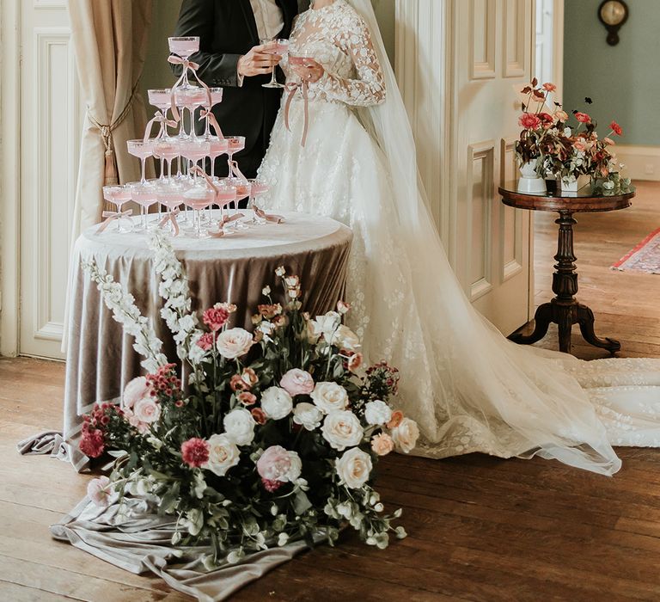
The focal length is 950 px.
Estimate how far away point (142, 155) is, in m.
3.01
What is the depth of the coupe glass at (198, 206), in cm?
291.8
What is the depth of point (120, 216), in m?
3.02
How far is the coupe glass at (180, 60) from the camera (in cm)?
294.9
